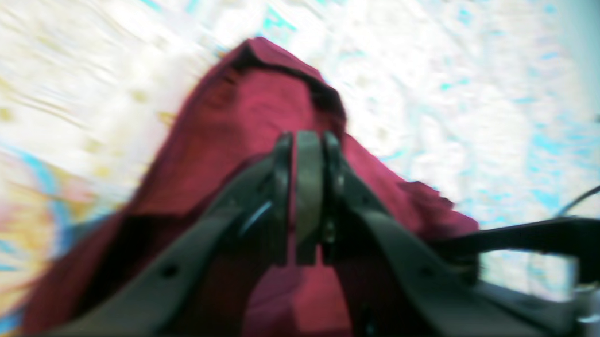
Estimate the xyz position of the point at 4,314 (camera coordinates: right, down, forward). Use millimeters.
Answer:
(-110, 55, 116)

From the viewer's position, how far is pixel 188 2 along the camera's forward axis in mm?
168

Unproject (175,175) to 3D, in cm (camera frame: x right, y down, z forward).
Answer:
(-5.9, 0.3, 14.9)

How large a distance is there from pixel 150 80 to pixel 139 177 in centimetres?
4.8

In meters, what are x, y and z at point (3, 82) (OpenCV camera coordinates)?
(-0.119, -0.035, 0.126)

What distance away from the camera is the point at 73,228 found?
0.130 m

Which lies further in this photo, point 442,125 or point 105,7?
point 442,125

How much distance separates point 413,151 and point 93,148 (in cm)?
20.5

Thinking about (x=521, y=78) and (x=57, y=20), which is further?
(x=521, y=78)

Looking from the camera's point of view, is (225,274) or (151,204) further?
(151,204)

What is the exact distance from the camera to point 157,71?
6.12 inches

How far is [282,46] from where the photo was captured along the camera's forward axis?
194 mm

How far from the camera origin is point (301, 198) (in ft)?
0.307

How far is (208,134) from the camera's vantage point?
0.526 ft

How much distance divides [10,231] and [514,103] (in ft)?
1.335

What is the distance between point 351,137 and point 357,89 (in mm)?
37

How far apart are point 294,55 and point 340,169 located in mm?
125

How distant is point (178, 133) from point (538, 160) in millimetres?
367

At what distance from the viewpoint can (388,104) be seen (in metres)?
0.233

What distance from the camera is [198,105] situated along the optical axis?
16.1 centimetres

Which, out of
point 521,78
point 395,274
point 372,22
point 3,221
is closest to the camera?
point 395,274

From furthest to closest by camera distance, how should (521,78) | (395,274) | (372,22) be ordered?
(521,78)
(372,22)
(395,274)

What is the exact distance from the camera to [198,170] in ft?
0.505
